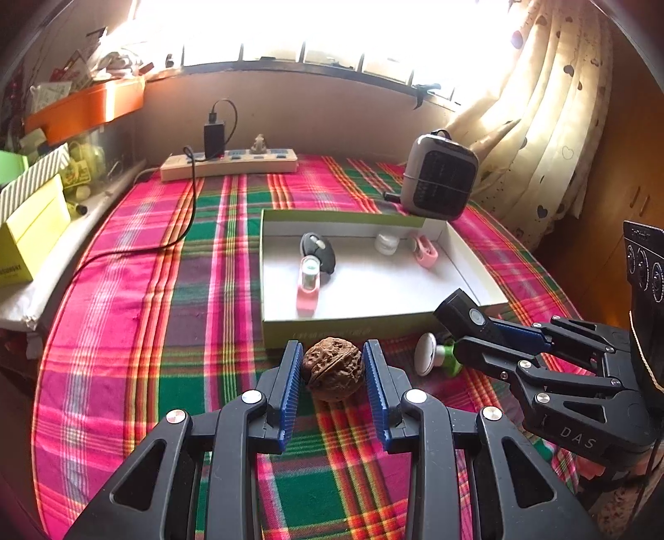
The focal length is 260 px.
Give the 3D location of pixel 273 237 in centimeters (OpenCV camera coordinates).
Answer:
(-6.5, -5.0, 27.8)

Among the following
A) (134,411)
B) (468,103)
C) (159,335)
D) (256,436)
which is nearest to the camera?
(256,436)

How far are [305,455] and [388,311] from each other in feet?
0.475

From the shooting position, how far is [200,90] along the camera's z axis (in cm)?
38.9

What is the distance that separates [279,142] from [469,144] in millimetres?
490

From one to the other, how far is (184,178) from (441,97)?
2.161 ft

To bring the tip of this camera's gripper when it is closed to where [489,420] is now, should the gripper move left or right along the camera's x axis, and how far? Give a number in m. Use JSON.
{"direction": "right", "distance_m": 0.049}

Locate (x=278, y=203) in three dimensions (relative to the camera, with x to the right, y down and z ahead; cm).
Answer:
(-7.4, -11.0, 33.9)

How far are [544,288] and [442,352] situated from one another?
1.056 ft

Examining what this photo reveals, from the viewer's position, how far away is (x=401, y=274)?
0.896ft

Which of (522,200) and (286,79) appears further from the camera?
(522,200)

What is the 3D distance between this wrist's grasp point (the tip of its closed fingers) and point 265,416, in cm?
6.2

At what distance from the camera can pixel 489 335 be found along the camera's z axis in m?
0.139

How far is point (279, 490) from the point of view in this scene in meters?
0.115

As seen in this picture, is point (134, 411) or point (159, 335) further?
point (159, 335)

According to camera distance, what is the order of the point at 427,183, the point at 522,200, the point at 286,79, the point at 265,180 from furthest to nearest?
the point at 522,200, the point at 286,79, the point at 265,180, the point at 427,183

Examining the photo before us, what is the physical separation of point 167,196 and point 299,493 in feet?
1.329

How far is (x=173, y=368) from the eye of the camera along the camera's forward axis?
155mm

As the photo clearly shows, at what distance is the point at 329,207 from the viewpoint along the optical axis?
35.6 centimetres

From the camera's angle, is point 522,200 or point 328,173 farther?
point 522,200

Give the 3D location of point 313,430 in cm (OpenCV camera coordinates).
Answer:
(-1.2, 9.7, 14.8)

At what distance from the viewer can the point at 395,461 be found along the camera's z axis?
138 millimetres

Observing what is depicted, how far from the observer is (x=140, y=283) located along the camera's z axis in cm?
20.1

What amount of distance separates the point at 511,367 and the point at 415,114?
2.135ft

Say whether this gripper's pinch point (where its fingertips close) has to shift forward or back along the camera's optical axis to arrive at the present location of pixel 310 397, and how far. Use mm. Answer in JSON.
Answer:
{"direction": "forward", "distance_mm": 34}

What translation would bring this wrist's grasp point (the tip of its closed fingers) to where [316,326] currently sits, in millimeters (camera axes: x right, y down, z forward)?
(-11, -5, 41)

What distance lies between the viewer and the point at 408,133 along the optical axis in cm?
56.6
